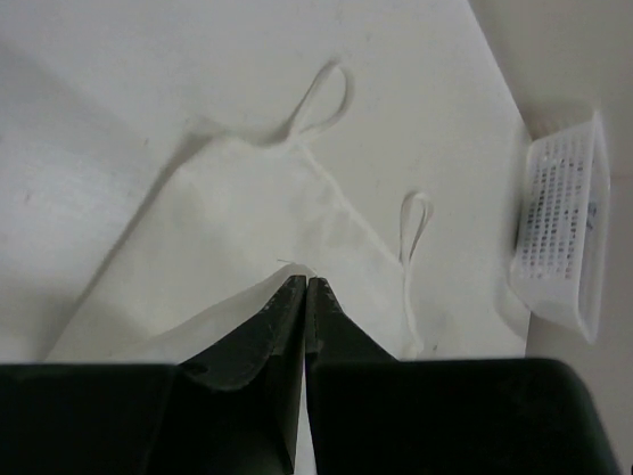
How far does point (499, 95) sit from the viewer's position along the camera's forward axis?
65.1 cm

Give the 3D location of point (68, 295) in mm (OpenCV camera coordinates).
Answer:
(-118, 28, 211)

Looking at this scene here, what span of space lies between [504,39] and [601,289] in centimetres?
49.7

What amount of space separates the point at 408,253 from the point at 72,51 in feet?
1.114

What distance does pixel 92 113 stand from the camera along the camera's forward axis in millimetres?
217

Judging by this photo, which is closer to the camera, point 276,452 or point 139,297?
point 276,452

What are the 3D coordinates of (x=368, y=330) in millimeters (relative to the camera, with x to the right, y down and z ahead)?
(47, 85, 404)

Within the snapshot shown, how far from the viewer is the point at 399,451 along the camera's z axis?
30mm

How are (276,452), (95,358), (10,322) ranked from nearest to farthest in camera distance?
(276,452) → (10,322) → (95,358)

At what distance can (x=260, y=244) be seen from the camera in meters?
0.302

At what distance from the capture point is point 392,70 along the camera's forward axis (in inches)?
16.65

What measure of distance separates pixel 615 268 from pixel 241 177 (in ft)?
2.659

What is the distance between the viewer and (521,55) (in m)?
0.651

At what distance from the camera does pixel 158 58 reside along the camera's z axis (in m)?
0.242

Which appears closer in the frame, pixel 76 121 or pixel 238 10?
pixel 76 121

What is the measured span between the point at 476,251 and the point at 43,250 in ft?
1.723

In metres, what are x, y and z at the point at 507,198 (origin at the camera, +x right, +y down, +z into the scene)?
(0.300, -0.061, 0.692)

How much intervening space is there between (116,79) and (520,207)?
68.4 cm

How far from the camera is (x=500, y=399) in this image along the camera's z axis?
32 millimetres

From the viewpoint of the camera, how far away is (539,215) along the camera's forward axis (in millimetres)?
708

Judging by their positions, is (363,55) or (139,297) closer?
(139,297)

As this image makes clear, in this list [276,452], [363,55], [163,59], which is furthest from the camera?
[363,55]

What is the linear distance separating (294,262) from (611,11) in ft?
1.747
